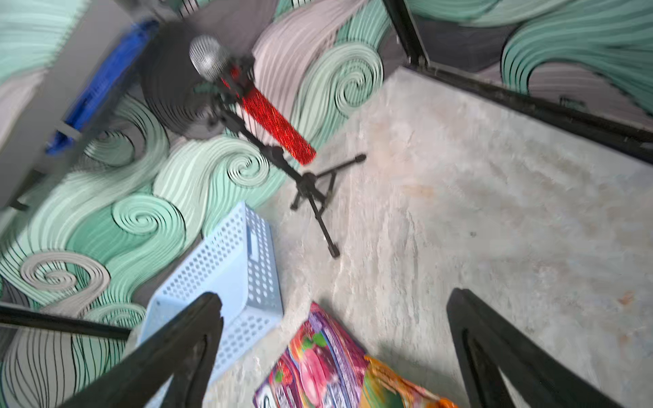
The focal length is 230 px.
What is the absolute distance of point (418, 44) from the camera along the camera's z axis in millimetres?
493

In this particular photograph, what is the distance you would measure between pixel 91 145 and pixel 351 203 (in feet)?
1.794

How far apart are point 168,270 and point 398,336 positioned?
680 millimetres

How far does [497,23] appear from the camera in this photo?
31.3cm

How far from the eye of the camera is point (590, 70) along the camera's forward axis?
246 millimetres

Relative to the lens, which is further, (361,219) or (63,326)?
(63,326)

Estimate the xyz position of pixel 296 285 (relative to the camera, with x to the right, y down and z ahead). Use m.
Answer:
(-0.050, 0.131, 0.383)

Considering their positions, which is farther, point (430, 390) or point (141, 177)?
point (141, 177)

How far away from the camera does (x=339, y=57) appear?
0.536 m

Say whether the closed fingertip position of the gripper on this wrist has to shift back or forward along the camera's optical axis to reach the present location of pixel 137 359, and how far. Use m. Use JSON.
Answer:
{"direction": "back", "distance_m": 0.032}

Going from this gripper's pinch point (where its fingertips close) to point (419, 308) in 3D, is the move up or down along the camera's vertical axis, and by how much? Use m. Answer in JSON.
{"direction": "down", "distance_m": 0.058}

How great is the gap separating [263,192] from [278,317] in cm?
34.6

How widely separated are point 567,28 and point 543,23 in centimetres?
2.7

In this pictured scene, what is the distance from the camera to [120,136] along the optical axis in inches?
19.08

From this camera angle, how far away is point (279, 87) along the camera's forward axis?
0.527 meters

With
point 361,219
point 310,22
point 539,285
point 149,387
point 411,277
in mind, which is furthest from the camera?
point 310,22

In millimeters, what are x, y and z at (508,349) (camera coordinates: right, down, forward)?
(53, 40, 66)

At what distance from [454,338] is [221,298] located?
1.644ft

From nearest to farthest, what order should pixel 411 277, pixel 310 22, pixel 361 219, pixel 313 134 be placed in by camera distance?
pixel 411 277 → pixel 361 219 → pixel 310 22 → pixel 313 134

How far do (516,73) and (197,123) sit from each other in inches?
23.23

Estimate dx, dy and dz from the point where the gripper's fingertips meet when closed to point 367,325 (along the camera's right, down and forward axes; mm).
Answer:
(44, 88, 184)

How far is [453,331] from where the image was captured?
94mm

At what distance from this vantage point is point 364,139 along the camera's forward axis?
19.54 inches

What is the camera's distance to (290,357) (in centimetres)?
30.0

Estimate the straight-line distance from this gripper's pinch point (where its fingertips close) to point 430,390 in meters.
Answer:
0.182

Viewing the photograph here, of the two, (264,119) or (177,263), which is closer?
(264,119)

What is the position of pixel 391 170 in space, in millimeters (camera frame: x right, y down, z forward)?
(112, -51, 393)
